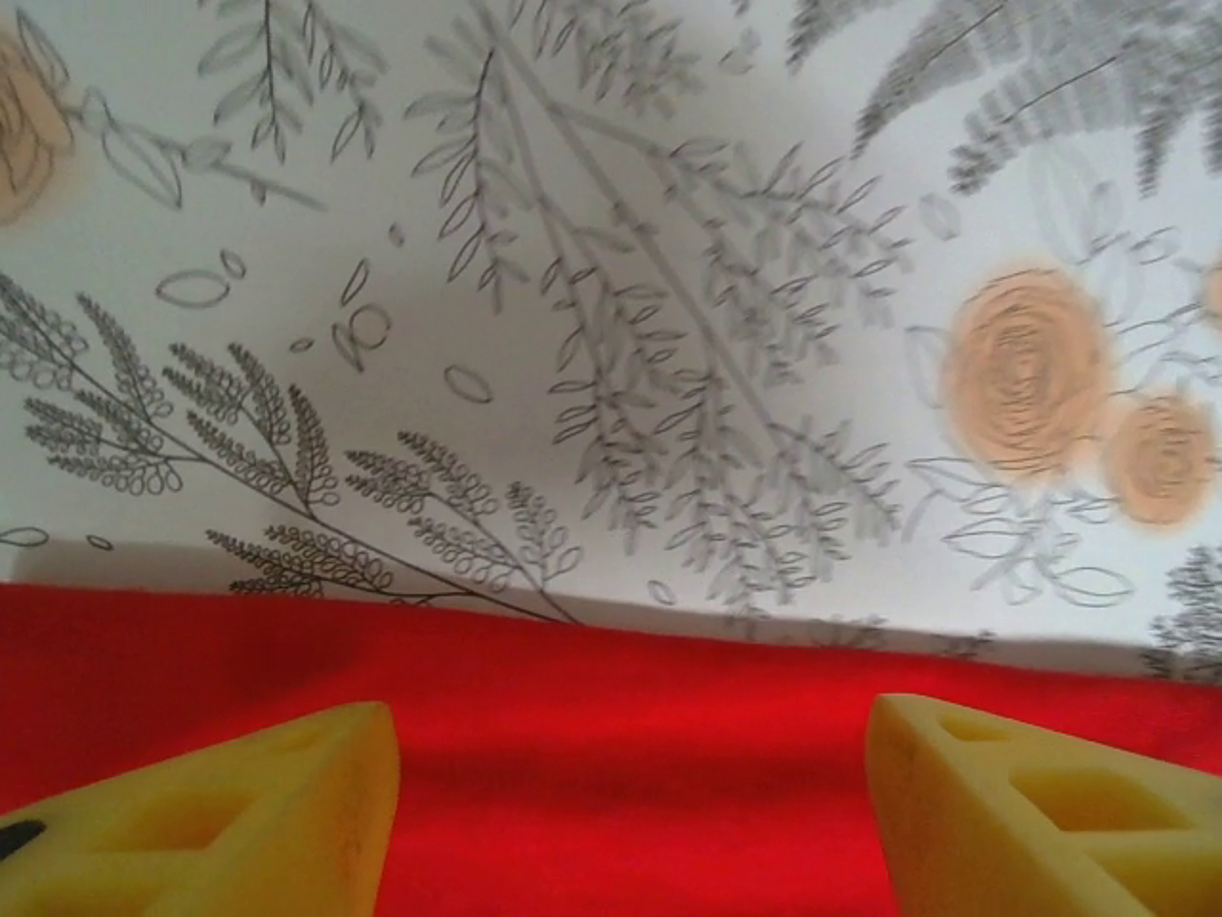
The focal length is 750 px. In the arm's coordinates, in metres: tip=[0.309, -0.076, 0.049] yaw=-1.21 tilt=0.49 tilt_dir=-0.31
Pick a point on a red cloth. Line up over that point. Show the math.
Red cloth: at (596, 772)
Going straight down, the gripper lands at: (573, 658)
Error right in the image ≈ 0.004 m
Error up in the image ≈ -0.021 m
Image right, in the arm's axes = (cos(yaw), sin(yaw)) = (cos(-1.21), sin(-1.21)) = (0.353, -0.936)
Image up, in the arm's axes = (-sin(yaw), cos(yaw)) = (0.936, 0.353)
Move = error right × image right + error up × image up = 0.004 × (0.353, -0.936) + (-0.021) × (0.936, 0.353) = (-0.018, -0.011) m
New position = tip + move = (0.309, -0.076) + (-0.018, -0.011) = (0.291, -0.087) m
Distance to move = √((-0.018)² + (-0.011)²) = 0.021 m
Lined up already (within 0.02 m)? 0.021 ≥ 0.02, so no
